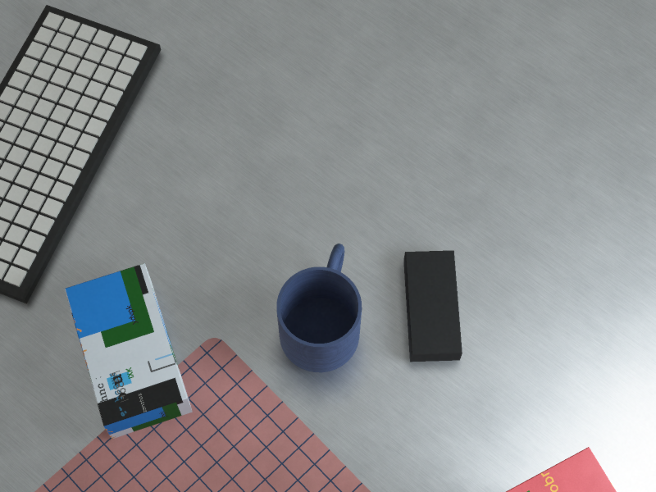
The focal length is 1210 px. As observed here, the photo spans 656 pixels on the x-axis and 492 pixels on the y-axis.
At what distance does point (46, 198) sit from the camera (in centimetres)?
116.8

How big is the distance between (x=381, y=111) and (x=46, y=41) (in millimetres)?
350

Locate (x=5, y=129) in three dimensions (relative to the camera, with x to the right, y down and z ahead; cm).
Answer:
(-31.9, -11.6, 119.3)

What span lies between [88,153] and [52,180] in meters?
0.045

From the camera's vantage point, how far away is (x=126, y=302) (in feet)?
3.574

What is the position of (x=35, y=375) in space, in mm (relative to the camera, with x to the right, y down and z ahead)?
(-270, 120, 1113)

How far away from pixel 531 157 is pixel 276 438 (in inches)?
14.93

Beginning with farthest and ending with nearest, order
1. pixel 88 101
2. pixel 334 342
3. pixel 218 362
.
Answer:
pixel 88 101, pixel 218 362, pixel 334 342

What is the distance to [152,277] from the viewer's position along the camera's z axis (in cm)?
115.1

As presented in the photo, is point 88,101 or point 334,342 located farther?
point 88,101

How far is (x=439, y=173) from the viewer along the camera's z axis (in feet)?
3.921

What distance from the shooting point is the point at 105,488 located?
1072mm

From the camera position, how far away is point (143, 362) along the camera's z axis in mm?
1068

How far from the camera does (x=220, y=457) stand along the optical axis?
1.083m

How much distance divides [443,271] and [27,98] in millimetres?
449

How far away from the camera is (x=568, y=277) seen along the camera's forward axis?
1153mm
